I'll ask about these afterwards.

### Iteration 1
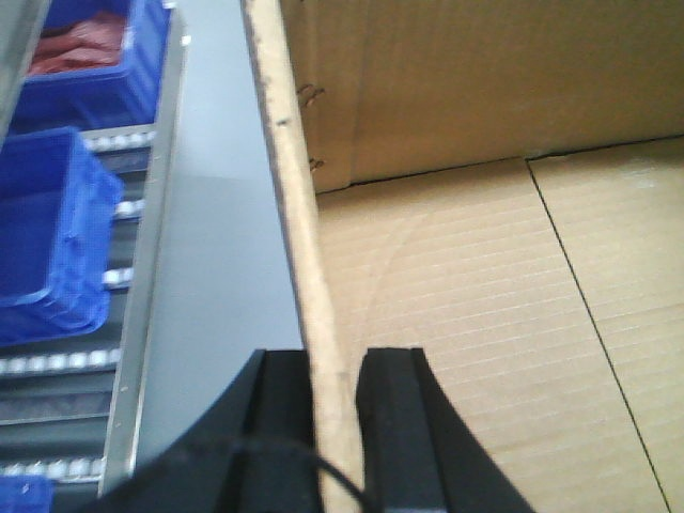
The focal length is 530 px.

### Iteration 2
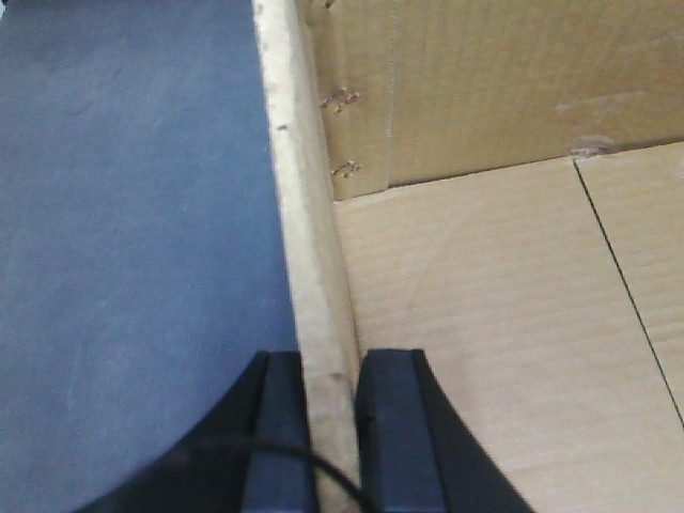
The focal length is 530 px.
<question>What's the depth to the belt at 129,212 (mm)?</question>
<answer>555 millimetres</answer>
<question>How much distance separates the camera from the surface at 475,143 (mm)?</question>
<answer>302 millimetres</answer>
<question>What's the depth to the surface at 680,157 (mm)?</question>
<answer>326 millimetres</answer>
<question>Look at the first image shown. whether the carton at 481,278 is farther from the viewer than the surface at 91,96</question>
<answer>no</answer>
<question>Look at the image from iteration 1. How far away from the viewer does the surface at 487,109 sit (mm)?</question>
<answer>283 millimetres</answer>
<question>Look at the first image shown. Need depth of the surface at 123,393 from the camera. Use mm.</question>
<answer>858 millimetres</answer>
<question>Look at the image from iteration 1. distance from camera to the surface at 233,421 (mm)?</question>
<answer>86 millimetres</answer>
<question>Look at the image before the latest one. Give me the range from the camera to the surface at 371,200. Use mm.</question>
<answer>325 millimetres</answer>
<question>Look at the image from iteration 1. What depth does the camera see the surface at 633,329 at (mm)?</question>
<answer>298 millimetres</answer>
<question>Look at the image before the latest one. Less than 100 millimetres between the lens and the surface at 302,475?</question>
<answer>yes</answer>
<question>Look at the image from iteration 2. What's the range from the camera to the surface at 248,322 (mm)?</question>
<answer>435 millimetres</answer>
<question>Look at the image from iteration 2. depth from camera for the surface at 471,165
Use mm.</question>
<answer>321 millimetres</answer>
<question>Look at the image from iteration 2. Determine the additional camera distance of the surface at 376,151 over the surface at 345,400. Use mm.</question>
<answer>206 millimetres</answer>
